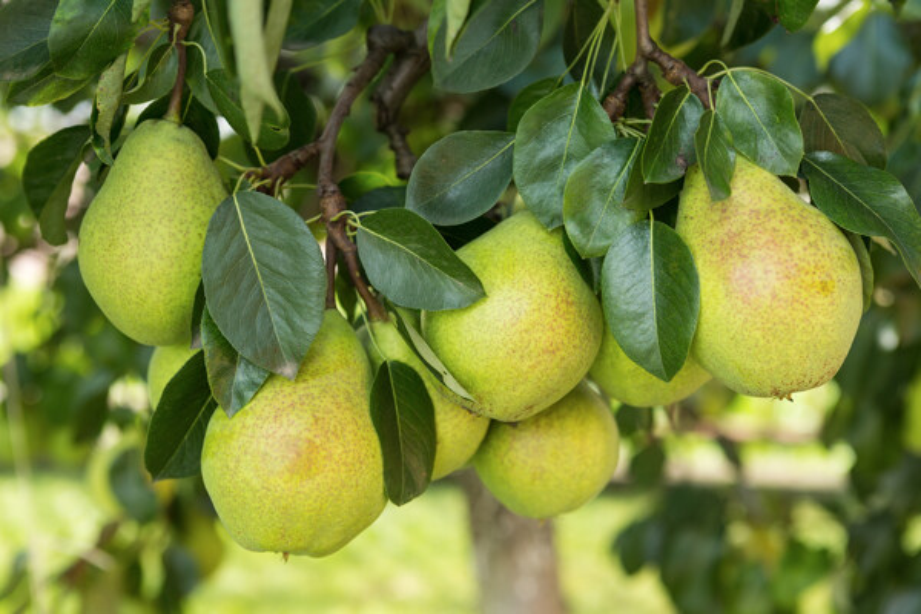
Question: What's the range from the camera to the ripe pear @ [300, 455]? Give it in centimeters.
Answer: 56.5

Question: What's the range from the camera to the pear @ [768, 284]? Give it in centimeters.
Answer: 54.5

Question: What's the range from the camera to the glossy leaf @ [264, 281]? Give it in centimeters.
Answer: 56.0

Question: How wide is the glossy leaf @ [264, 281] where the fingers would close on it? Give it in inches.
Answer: 1.9

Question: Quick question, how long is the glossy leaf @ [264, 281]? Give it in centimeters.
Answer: 7.3

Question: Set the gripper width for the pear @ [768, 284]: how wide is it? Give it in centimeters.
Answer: 6.2

